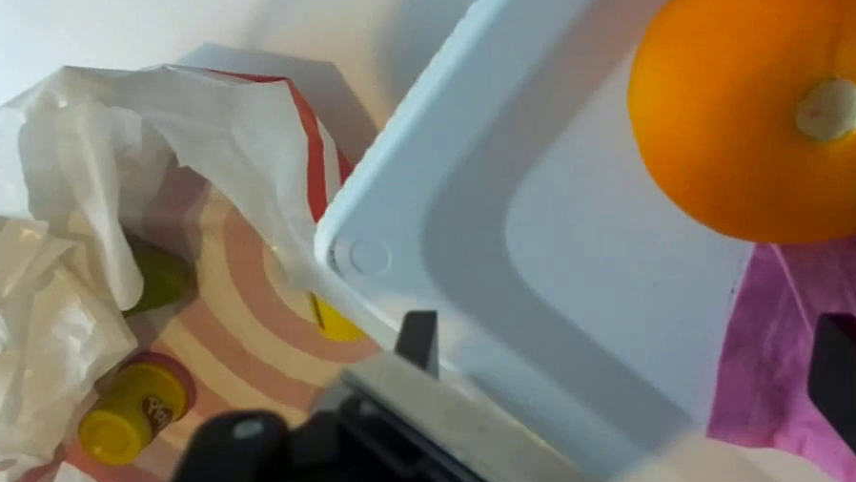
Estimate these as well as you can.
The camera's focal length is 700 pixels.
What's the camera's distance to the yellow tub? (Unit: cm) Tell me briefly. About 41.3 centimetres from the camera.
Tell me the width of the yellow tub in the real world. (Unit: cm) Tell me briefly. My estimate is 4.2 centimetres.
